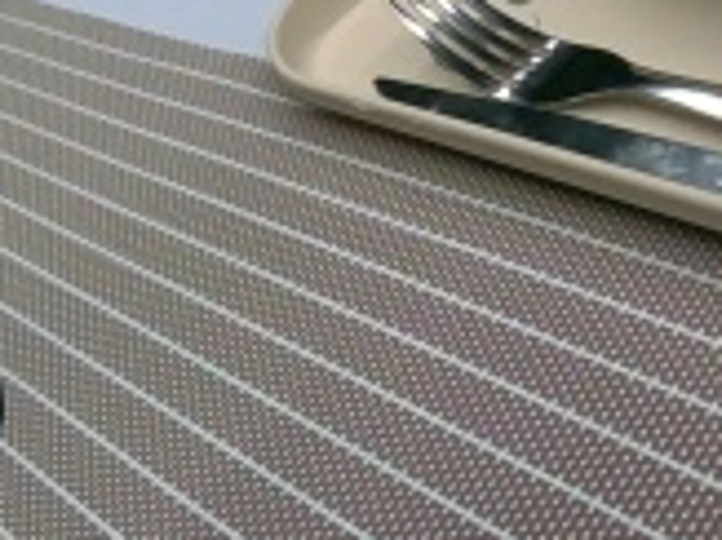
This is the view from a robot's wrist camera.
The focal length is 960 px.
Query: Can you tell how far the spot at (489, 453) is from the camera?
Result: 167 mm
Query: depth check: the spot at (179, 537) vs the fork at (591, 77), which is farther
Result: the fork at (591, 77)
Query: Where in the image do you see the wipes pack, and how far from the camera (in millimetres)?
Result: no wipes pack in view
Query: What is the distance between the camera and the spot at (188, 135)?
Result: 265 mm
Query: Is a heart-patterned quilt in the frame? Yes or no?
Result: no
